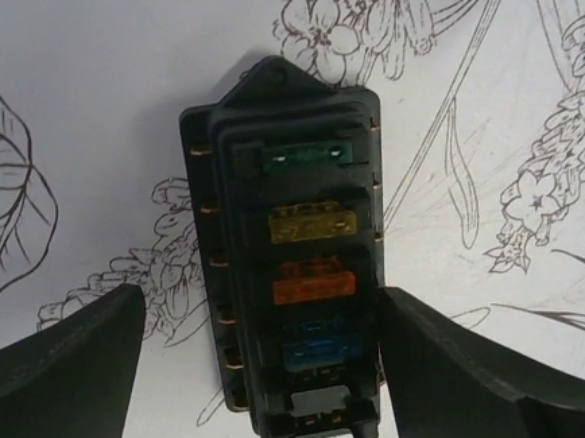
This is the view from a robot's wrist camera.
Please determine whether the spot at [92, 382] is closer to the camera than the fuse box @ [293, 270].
yes
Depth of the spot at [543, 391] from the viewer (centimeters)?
7.5 centimeters
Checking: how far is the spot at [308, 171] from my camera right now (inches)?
4.7 inches
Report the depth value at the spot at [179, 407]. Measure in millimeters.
169 millimeters
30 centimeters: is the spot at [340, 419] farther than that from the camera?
no
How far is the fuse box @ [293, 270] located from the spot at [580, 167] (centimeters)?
10.1 centimeters
